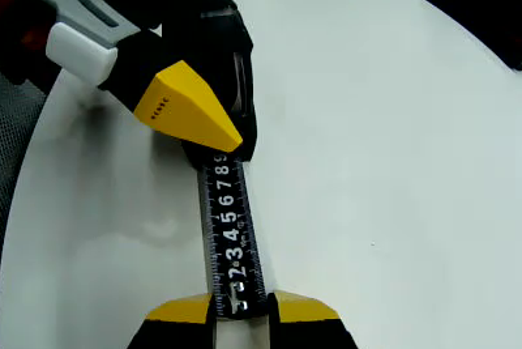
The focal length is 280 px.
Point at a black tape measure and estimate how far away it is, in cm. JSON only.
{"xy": [232, 258], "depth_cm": 12.4}
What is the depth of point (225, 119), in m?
0.125
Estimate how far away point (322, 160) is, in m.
0.168
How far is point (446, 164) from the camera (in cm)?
15.8
